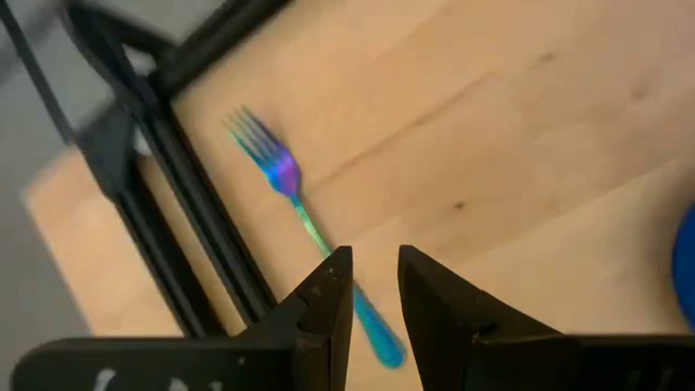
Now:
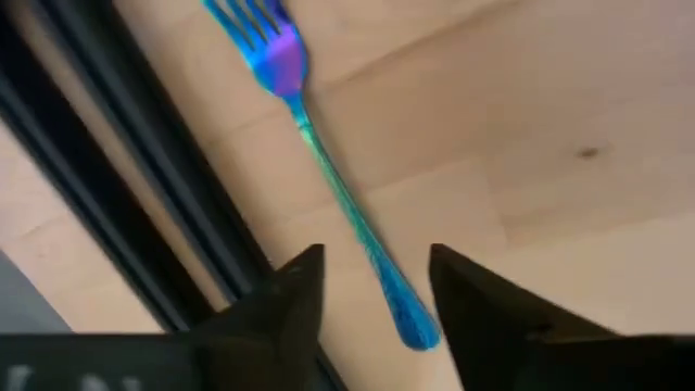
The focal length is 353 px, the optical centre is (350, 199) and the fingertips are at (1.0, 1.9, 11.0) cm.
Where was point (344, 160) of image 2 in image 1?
[326, 231]
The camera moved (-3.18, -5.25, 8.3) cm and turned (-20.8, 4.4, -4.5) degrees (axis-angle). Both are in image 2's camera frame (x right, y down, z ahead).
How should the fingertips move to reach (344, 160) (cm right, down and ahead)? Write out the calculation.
In image 1: (326, 231)
Lens distortion: small
With the camera's turn undone = (326, 231) rotated by (20.8, -4.4, 4.5) degrees = (300, 97)
Parallax in y = 97 - 160 = -63 px
Pixels from centre = 97 - 199 = -102 px
Depth = (focal length * move down - pixels from centre * move ahead) / parallax = (353 * (-5.25) - (-102) * 8.3) / (-63) = (-1853.25 - (-846.6)) / (-63) = -1006.65 / (-63) = 16.0 cm
Right of the camera = (x - centre x) * depth / focal length = (344 - 350) * 16.0 / 353 = -0.3 cm
Down from the camera = (y - centre y) * depth / focal length = (160 - 199) * 16.0 / 353 = -1.8 cm
Offset = (right, down, depth) - fingertips = (-0.3, -1.8, 16.0) - (1.0, 1.9, 11.0) = (-1.3, -3.7, 5.0) cm
Between the fingers? no
